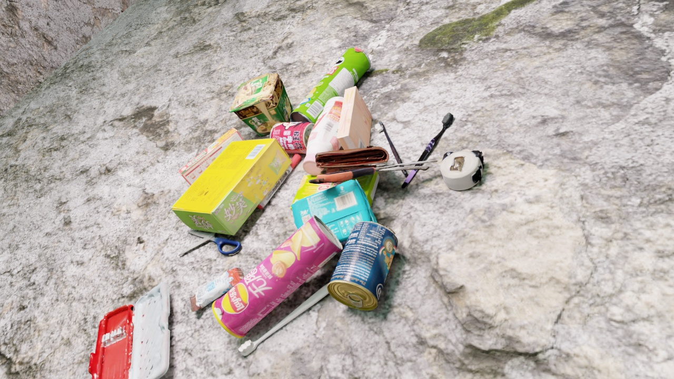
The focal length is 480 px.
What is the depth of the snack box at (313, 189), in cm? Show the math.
Edge pixels: (298, 187), (376, 189)
True size parallel to the image plane ≈ 14.3 cm
Size in pixels = √((376 − 298)² + (189 − 187)²) = 78 px
Depth = focal length × true size / size in pixels = 480 × 14.3 / 78 = 88.0 cm
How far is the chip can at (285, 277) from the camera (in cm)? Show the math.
Edge pixels: (221, 327), (330, 230)
True size parallel to the image plane ≈ 22.4 cm
Size in pixels = √((330 − 221)² + (327 − 230)²) = 146 px
Depth = focal length × true size / size in pixels = 480 × 22.4 / 146 = 73.6 cm
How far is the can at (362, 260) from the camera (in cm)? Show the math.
Edge pixels: (378, 223), (348, 307)
True size parallel to the image plane ≈ 13.0 cm
Size in pixels = √((378 − 348)² + (307 − 223)²) = 89 px
Depth = focal length × true size / size in pixels = 480 × 13.0 / 89 = 70.1 cm
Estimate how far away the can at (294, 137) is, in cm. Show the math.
Edge pixels: (270, 132), (310, 132)
True size parallel to the image plane ≈ 8.7 cm
Size in pixels = 310 − 270 = 40 px
Depth = focal length × true size / size in pixels = 480 × 8.7 / 40 = 104.4 cm
